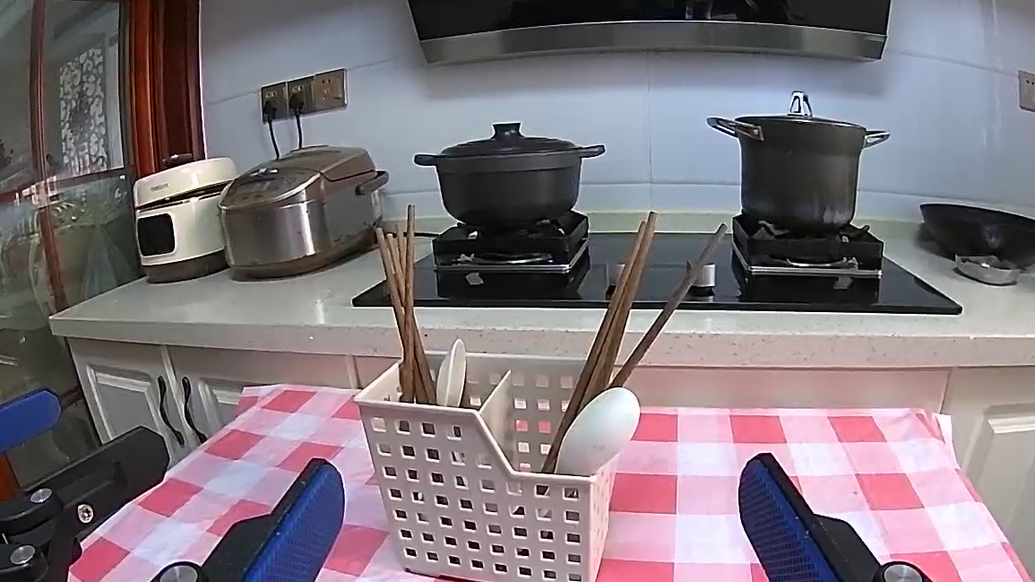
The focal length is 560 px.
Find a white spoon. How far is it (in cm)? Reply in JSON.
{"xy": [607, 424], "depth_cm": 29.2}
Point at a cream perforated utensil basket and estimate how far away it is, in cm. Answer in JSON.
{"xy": [467, 509], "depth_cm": 33.1}
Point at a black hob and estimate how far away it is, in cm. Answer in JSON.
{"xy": [895, 291], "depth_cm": 62.7}
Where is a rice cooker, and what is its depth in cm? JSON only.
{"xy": [178, 202], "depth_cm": 91.9}
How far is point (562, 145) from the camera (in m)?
0.81
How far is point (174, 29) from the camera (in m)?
1.11
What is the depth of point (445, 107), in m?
1.11
